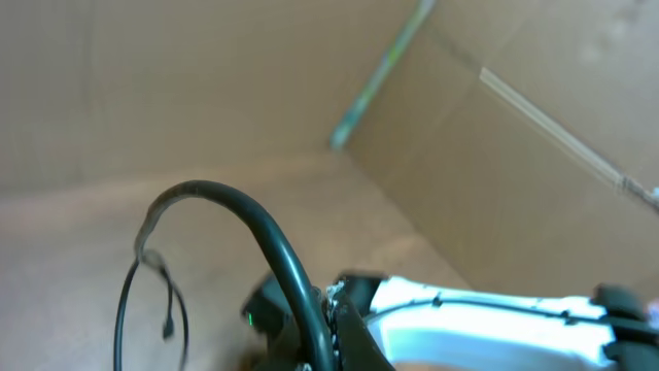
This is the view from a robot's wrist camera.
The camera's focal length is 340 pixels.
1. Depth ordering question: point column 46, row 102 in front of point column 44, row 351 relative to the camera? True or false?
False
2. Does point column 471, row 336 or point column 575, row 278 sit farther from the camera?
Point column 575, row 278
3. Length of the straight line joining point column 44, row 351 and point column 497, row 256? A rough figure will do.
About 36 inches
